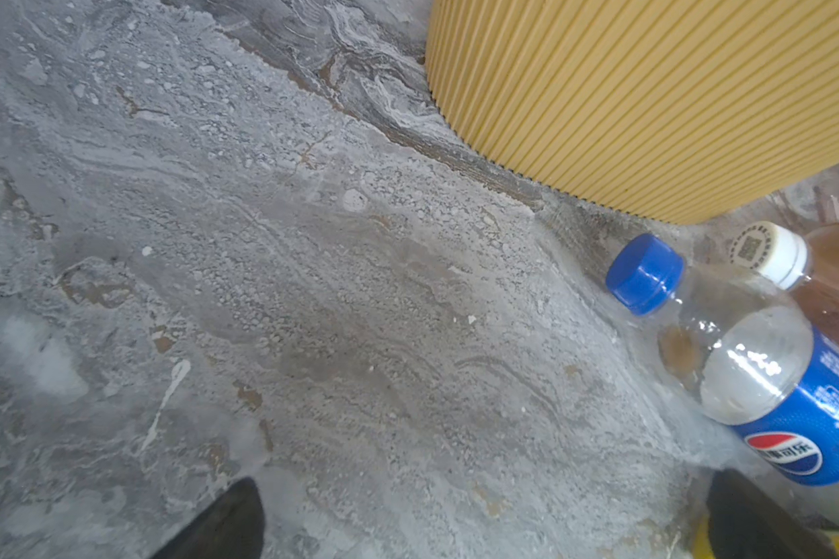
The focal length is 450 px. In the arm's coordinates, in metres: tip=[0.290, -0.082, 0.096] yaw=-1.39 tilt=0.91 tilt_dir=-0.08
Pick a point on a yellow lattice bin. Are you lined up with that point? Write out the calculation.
Yellow lattice bin: at (716, 6)
Going straight down, the gripper lands at: (407, 478)
Offset right in the picture ≈ 0.058 m
Offset up in the picture ≈ 0.116 m
Picture right, in the arm's axes = (cos(yaw), sin(yaw)) = (cos(-1.39), sin(-1.39)) = (0.180, -0.984)
Picture up, in the arm's axes = (-sin(yaw), cos(yaw)) = (0.984, 0.180)
Move = offset right × picture right + offset up × picture up = 0.058 × (0.180, -0.984) + 0.116 × (0.984, 0.180) = (0.125, -0.036) m
Target = tip + move = (0.290, -0.082) + (0.125, -0.036) = (0.415, -0.118) m
Length of the move = √(0.125² + (-0.036)²) = 0.130 m
Lined up (within 0.02 m)? 0.130 ≥ 0.02, so no
